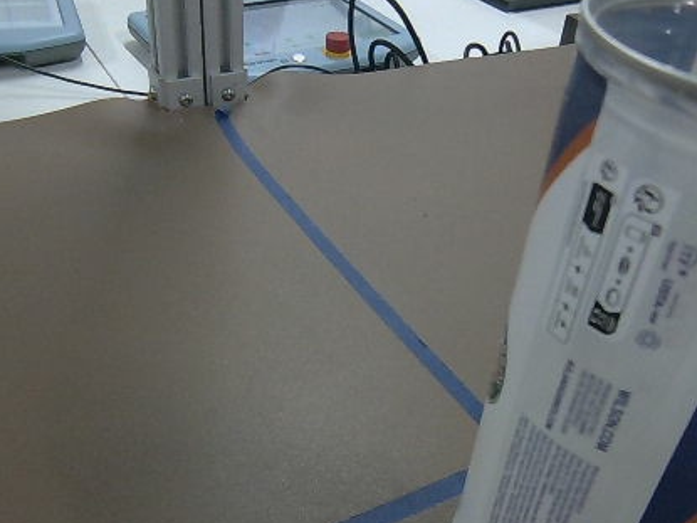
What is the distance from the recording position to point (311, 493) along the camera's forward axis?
0.316 metres

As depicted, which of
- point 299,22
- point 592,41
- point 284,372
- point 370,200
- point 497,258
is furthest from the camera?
point 299,22

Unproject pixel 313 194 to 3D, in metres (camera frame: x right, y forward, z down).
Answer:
(-0.023, 0.510, -0.043)

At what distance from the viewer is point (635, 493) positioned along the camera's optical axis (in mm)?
181

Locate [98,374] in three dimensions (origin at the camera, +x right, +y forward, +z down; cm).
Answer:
(-11.7, 36.5, 5.3)

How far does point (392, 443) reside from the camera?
1.118 feet

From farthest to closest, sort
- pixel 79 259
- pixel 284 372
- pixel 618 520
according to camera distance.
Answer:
pixel 79 259 → pixel 284 372 → pixel 618 520

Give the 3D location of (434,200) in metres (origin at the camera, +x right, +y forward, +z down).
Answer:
(0.056, 0.514, -0.040)

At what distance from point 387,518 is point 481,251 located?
0.207m

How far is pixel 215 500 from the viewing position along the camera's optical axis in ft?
1.018

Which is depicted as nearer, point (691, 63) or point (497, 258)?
point (691, 63)

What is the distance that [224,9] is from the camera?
22.02 inches

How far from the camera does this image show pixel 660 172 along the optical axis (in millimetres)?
143

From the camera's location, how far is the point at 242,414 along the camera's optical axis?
350mm

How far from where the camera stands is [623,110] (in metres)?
0.145

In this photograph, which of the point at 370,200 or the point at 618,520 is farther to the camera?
the point at 370,200

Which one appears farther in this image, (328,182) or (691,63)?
(328,182)

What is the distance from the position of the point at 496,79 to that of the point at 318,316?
365 mm

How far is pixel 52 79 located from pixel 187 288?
53.6 cm

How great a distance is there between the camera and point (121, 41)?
962 mm

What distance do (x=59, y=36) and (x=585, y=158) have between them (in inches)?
33.56

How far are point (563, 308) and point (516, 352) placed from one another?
1.05 inches

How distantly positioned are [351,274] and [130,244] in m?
0.128
